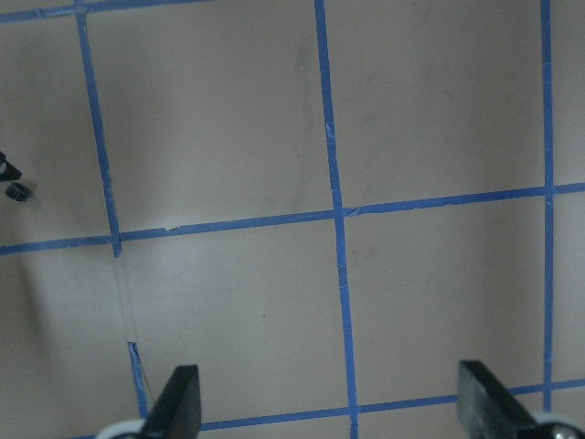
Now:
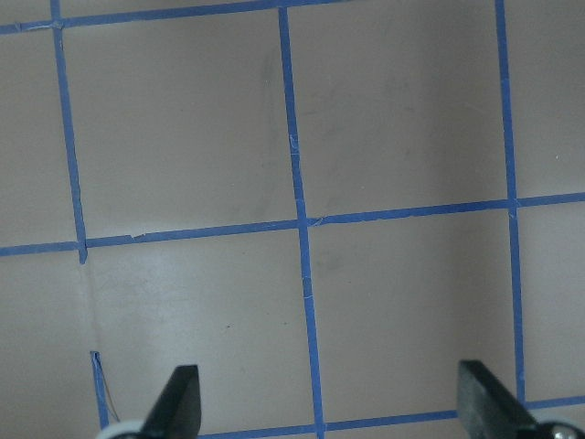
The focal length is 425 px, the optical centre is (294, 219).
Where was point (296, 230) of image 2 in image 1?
[332, 220]
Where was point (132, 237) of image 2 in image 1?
[167, 230]
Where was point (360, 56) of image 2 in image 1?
[399, 39]
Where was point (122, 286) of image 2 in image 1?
[157, 279]
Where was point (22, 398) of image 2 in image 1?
[62, 388]
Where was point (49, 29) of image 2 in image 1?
[72, 15]
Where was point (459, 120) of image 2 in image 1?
[498, 106]
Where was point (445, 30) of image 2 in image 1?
[487, 11]
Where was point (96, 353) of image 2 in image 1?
[133, 344]
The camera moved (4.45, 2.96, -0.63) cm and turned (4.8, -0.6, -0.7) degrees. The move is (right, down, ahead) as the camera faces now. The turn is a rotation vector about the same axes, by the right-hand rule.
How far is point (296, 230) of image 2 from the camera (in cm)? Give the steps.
Same point in image 1: (332, 220)
Lens distortion: small
With the camera's turn undone = (332, 220) rotated by (-4.8, 0.6, 0.7) degrees = (336, 256)
Shift in x = 336 − 296 = 40 px
Pixels from centre = 336 − 294 = 42 px
Depth = (focal length × move right − pixels from centre × move ahead) / shift = (425 × 4.45 − 42 × (-0.63)) / 40 = (1891.25 − (-26.46)) / 40 = 1917.71 / 40 = 47.9 cm
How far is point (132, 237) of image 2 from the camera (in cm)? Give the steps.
Same point in image 1: (167, 230)
Lens distortion: small
With the camera's turn undone = (167, 230) rotated by (-4.8, 0.6, 0.7) degrees = (171, 264)
Shift in x = 171 − 132 = 39 px
Pixels from centre = 171 − 294 = -123 px
Depth = (focal length × move right − pixels from centre × move ahead) / shift = (425 × 4.45 − (-123) × (-0.63)) / 39 = (1891.25 − 77.49) / 39 = 1813.76 / 39 = 46.5 cm
